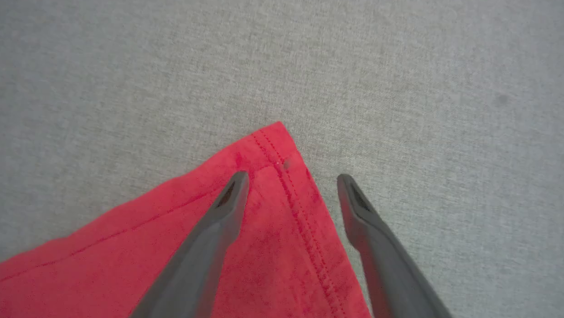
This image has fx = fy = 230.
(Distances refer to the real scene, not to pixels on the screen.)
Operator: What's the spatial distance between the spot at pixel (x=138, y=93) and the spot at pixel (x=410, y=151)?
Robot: The distance is about 15.6 cm.
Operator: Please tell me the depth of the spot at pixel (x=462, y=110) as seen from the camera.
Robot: Close to 13.8 cm.
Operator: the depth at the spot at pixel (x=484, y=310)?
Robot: Roughly 12.2 cm from the viewpoint.
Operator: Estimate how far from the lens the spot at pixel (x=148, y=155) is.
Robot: The spot at pixel (x=148, y=155) sits about 11.7 cm away.
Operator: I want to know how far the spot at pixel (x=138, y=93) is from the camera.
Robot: It's roughly 12.1 cm from the lens.
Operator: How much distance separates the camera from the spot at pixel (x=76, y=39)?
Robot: Its depth is about 12.3 cm.
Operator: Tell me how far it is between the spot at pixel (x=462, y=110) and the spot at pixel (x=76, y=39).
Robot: Straight line: 23.4 cm.
